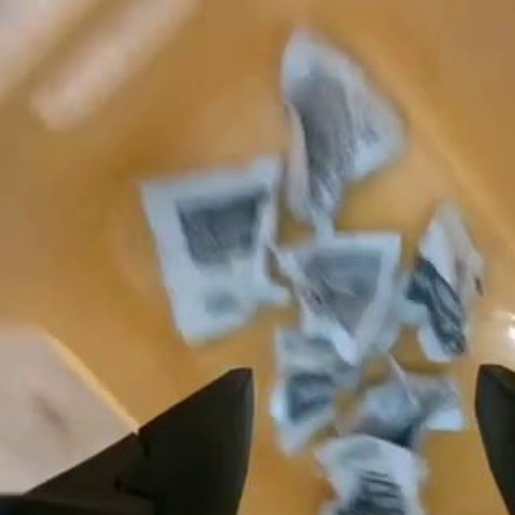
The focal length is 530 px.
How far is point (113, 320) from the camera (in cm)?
17.4
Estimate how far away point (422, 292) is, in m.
0.18
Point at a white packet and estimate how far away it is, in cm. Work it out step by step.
Pixel: (209, 209)
Edges: (209, 172), (239, 326)
Size in pixels = sqrt((239 - 209)**2 + (326 - 172)**2) = 157 px
Real size ~ 5.4 cm
Depth = focal length * real size / size in pixels = 530 * 5.4 / 157 = 18.2 cm
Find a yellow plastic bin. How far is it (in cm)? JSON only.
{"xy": [137, 96], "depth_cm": 15.5}
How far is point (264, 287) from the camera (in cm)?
18.4
